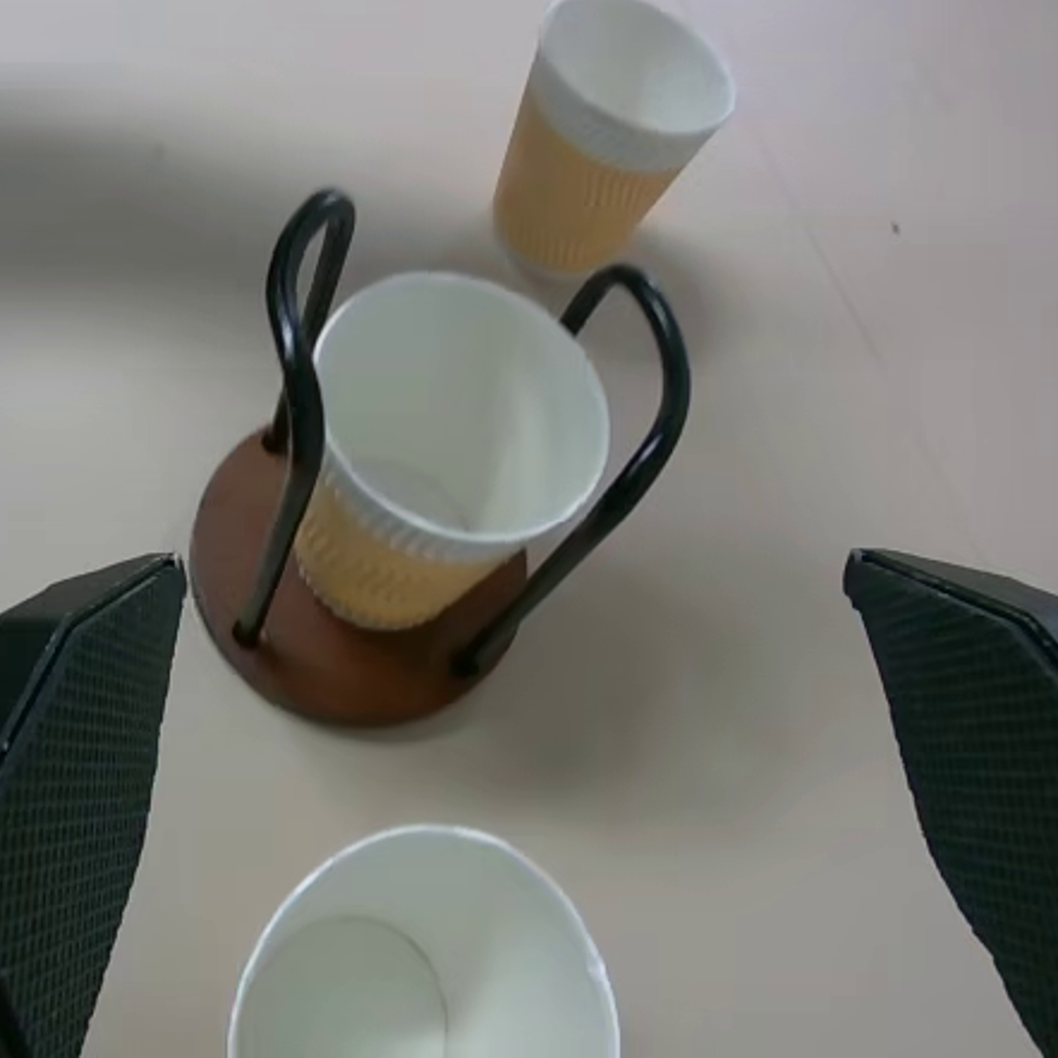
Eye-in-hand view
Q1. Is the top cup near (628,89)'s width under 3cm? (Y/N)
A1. N

